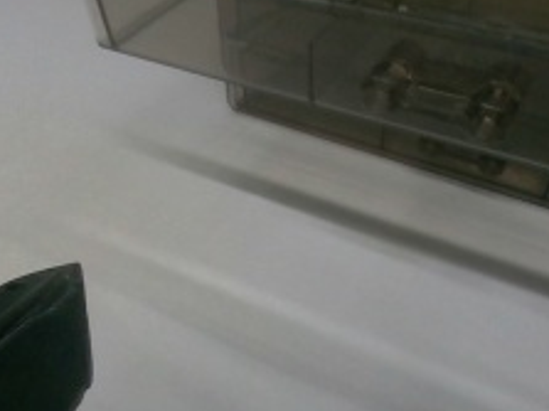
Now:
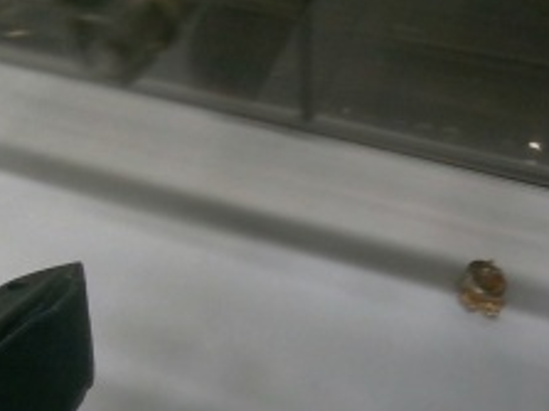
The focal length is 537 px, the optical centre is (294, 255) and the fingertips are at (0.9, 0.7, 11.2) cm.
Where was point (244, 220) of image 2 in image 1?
[444, 249]
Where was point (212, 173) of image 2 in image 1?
[414, 211]
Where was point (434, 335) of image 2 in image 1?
out of view
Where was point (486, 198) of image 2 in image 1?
out of view
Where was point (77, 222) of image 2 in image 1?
[315, 237]
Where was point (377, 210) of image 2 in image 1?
[548, 253]
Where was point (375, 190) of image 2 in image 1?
[544, 238]
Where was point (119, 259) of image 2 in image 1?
[349, 267]
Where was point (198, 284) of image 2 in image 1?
[413, 291]
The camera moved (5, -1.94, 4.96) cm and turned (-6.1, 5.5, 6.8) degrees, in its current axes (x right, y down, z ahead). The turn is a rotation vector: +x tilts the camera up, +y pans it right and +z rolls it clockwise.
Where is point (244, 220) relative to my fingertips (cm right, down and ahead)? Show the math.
Match in image 1: (444, 249)
Lens distortion: small
Corrected for the turn = (444, 249) rotated by (6.1, -5.5, -6.8) degrees = (386, 178)
Shift in x = 386 - 244 = 142 px
Pixels from centre = 386 - 294 = 92 px
Depth = (focal length · move right - pixels from centre · move ahead) / shift = (537 · 5 - 92 · 4.96) / 142 = (2685 - 456.32) / 142 = 2228.68 / 142 = 15.7 cm
Right of the camera = (x - centre x) · depth / focal length = (244 - 294) · 15.7 / 537 = -1.5 cm
Down from the camera = (y - centre y) · depth / focal length = (220 - 255) · 15.7 / 537 = -1.0 cm
From the fingertips = (right, down, depth) - fingertips = (-1.5, -1.0, 15.7) - (0.9, 0.7, 11.2) = (-2.4, -1.7, 4.5) cm
Between the fingers? no
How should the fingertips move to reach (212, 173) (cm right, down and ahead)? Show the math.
Match in image 1: (414, 211)
Lens distortion: small
Corrected for the turn = (414, 211) rotated by (6.1, -5.5, -6.8) degrees = (353, 143)
Shift in x = 353 - 212 = 141 px
Pixels from centre = 353 - 294 = 59 px
Depth = (focal length · move right - pixels from centre · move ahead) / shift = (537 · 5 - 59 · 4.96) / 141 = (2685 - 292.64) / 141 = 2392.36 / 141 = 17.0 cm
Right of the camera = (x - centre x) · depth / focal length = (212 - 294) · 17.0 / 537 = -2.6 cm
Down from the camera = (y - centre y) · depth / focal length = (173 - 255) · 17.0 / 537 = -2.6 cm
From the fingertips = (right, down, depth) - fingertips = (-2.6, -2.6, 17.0) - (0.9, 0.7, 11.2) = (-3.5, -3.3, 5.8) cm
Between the fingers? no
